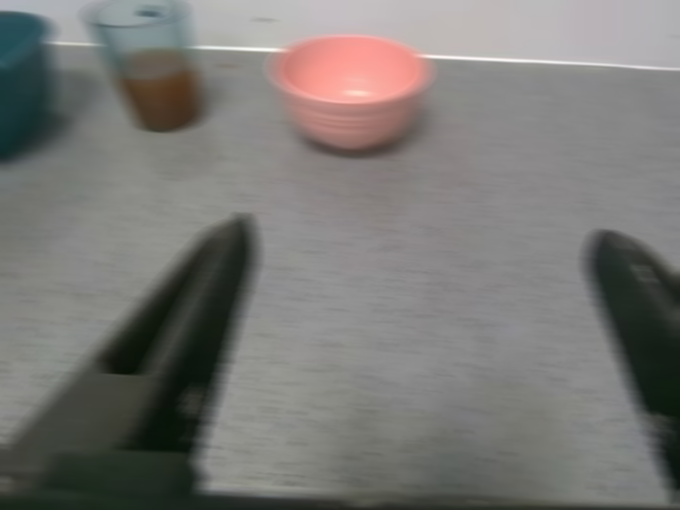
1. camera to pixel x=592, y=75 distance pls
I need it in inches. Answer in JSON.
{"result_in": 22.6}
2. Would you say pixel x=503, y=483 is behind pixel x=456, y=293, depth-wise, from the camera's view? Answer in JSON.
{"result": false}
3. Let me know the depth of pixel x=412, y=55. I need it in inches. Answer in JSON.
{"result_in": 18.0}
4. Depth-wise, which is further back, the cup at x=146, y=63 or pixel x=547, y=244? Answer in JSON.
{"result": "cup at x=146, y=63"}
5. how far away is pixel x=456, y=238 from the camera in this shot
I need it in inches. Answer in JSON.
{"result_in": 14.7}
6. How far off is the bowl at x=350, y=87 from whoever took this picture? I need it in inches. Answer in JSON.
{"result_in": 20.0}
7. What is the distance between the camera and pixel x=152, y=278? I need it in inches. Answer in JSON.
{"result_in": 14.0}
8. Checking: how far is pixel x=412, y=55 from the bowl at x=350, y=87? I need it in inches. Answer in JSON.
{"result_in": 3.1}
